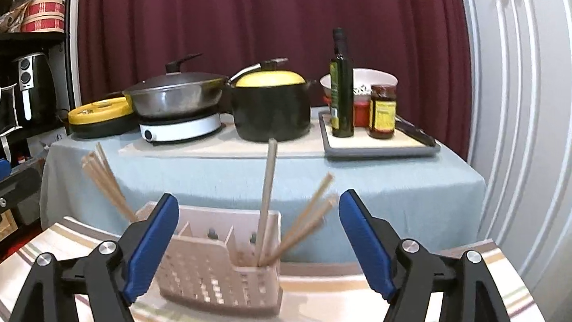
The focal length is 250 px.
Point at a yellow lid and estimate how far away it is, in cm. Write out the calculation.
Pixel: (276, 77)
Edges: (237, 80), (300, 76)
Size in pixels = √((300 − 237)² + (80 − 76)²) = 63 px
Actual size ≈ 16.6 cm
Distance = focal length × actual size ÷ size in pixels = 250 × 16.6 ÷ 63 = 65.9 cm
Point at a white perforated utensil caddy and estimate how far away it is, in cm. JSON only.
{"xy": [206, 270], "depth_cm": 25.3}
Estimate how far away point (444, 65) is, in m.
0.646
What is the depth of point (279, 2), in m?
0.854
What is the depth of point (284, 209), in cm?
46.7
